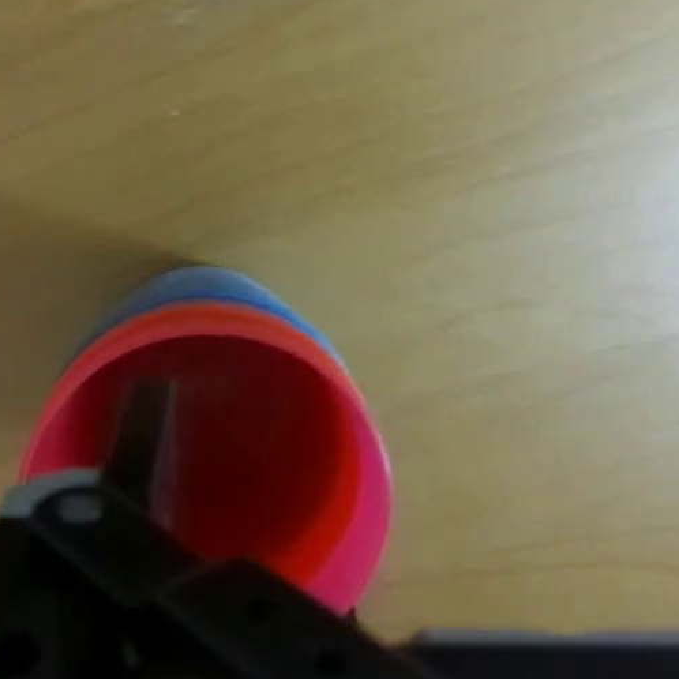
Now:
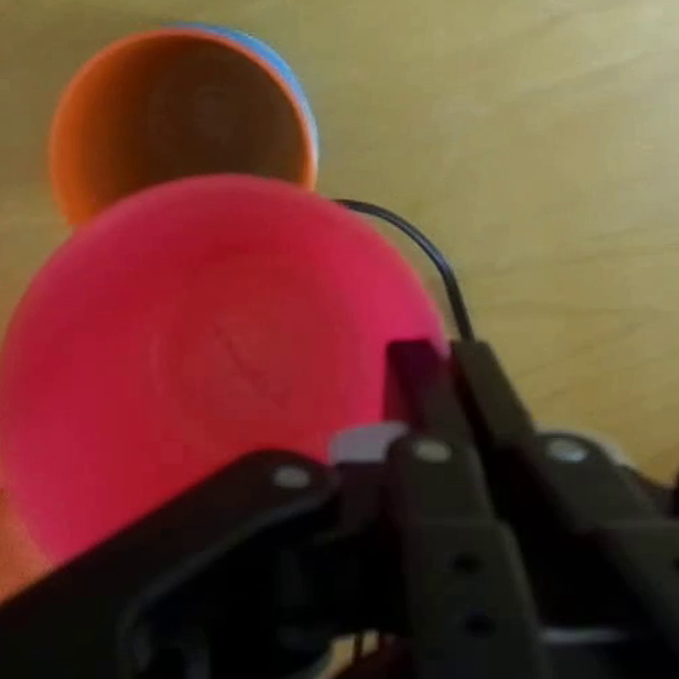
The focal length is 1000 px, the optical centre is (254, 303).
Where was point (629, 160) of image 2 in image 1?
[524, 469]
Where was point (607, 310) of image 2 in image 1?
[497, 627]
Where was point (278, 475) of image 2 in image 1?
on the gripper
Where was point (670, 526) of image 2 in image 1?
on the gripper
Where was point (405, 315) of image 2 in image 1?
moved
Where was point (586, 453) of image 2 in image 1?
on the gripper
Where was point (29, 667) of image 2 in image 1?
on the gripper
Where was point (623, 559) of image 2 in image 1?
on the gripper
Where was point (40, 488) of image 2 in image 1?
out of view
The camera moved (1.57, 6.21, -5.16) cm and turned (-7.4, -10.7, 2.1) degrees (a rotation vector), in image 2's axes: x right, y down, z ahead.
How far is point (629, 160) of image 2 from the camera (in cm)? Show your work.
Match in image 1: (524, 469)
Lens distortion: small
Corrected for the turn = (524, 469) rotated by (7.4, 10.7, -2.1) degrees = (737, 331)
Parallax in y = 331 − 160 = 171 px
Pixels from centre = 331 − 303 = 28 px
Depth = (focal length × move down − pixels from centre × move ahead) ÷ parallax = (1000 × 6.21 − 28 × (-5.16)) ÷ 171 = (6210 − (-144.48)) ÷ 171 = 6354.48 ÷ 171 = 37.2 cm
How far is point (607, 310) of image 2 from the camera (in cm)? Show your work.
Match in image 1: (497, 627)
Lens distortion: small
Corrected for the turn = (497, 627) rotated by (7.4, 10.7, -2.1) degrees = (705, 493)
Parallax in y = 493 − 310 = 183 px
Pixels from centre = 493 − 303 = 190 px
Depth = (focal length × move down − pixels from centre × move ahead) ÷ parallax = (1000 × 6.21 − 190 × (-5.16)) ÷ 183 = (6210 − (-980.4)) ÷ 183 = 7190.4 ÷ 183 = 39.3 cm
